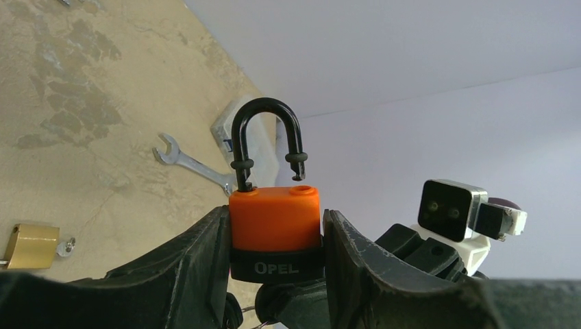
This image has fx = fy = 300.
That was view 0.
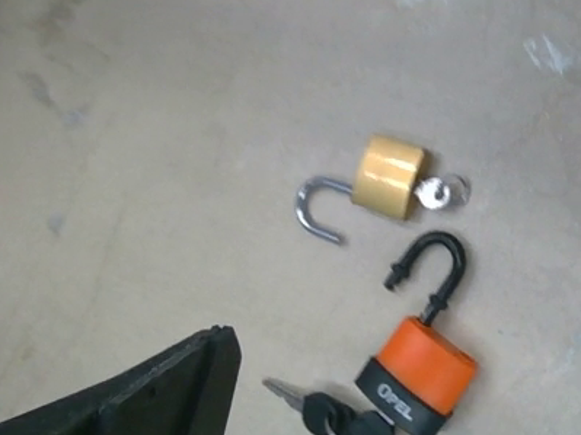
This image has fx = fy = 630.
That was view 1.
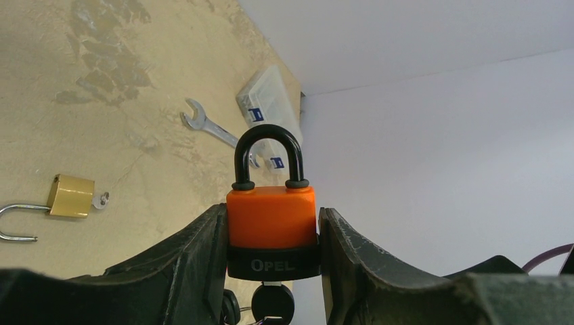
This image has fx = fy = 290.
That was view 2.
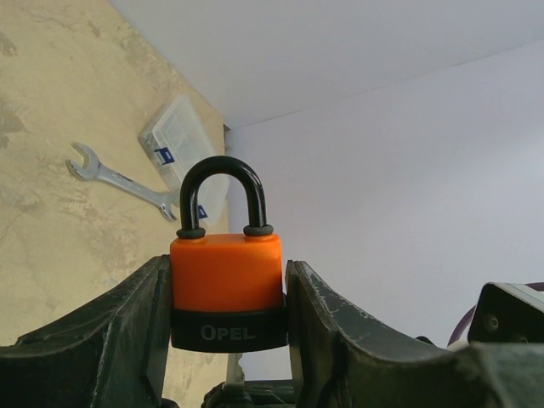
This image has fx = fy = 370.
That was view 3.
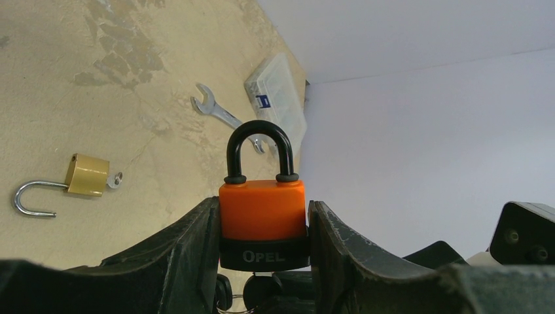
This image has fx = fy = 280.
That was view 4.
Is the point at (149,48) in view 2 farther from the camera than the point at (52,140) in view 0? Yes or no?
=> Yes.
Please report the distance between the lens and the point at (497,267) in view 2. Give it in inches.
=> 7.2
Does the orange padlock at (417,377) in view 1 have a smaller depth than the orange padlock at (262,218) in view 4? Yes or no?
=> No.
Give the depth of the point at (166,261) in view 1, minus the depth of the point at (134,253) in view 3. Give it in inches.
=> -3.9
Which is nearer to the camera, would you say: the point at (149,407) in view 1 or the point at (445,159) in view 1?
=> point at (149,407) in view 1
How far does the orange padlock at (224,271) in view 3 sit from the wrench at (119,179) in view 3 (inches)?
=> 16.2
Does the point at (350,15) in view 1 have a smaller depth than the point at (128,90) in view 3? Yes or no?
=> Yes.
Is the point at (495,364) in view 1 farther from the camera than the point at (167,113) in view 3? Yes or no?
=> No.
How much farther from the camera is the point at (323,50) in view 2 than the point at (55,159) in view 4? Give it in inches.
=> 18.0
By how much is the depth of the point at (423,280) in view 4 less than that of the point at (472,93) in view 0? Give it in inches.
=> 28.6
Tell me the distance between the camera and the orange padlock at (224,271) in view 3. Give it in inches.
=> 4.9
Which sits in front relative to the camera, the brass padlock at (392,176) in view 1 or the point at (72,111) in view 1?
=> brass padlock at (392,176) in view 1
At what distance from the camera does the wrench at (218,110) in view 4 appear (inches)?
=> 18.1
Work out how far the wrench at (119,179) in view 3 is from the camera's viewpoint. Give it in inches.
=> 19.1
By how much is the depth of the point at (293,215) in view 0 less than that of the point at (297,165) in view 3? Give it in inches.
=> 28.4
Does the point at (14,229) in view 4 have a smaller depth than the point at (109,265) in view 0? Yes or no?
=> Yes.
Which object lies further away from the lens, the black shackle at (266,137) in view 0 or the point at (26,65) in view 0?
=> black shackle at (266,137) in view 0
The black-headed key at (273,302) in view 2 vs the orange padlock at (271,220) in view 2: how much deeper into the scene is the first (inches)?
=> 0.8
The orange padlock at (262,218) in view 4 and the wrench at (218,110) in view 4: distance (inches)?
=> 14.3
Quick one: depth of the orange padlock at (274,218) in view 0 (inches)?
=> 5.0
